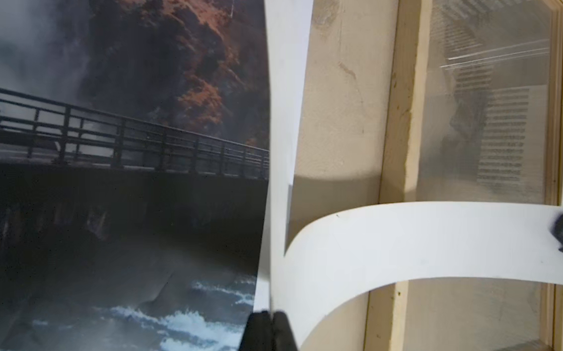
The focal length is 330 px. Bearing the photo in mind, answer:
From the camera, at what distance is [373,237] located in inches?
8.56

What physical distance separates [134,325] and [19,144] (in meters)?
0.09

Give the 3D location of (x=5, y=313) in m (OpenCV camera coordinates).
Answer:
(-0.104, 0.048, 0.126)

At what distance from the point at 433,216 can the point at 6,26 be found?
255 millimetres

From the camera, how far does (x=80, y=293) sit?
0.14m

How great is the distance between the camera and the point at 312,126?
212 millimetres

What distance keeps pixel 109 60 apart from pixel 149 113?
27 mm

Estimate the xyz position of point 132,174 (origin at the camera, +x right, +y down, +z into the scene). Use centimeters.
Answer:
(-6.8, -0.1, 14.9)

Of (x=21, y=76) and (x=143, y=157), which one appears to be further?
(x=143, y=157)

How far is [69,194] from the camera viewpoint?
5.33 inches

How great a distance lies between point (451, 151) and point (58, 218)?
301mm

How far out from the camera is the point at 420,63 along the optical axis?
246 mm

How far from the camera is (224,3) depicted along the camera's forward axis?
0.17 meters

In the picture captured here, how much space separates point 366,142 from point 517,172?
251 millimetres

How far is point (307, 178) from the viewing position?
211mm

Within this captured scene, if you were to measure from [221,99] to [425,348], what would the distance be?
25.6 cm

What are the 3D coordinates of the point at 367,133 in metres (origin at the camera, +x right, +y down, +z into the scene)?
(0.062, -0.030, 0.243)

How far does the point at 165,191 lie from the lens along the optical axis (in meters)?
0.16

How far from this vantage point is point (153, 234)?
0.511ft

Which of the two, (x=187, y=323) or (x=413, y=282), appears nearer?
(x=187, y=323)

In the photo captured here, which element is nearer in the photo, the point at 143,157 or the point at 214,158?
the point at 143,157

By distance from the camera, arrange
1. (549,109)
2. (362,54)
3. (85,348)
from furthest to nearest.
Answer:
1. (549,109)
2. (362,54)
3. (85,348)

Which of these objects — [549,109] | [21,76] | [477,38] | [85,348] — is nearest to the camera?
[21,76]
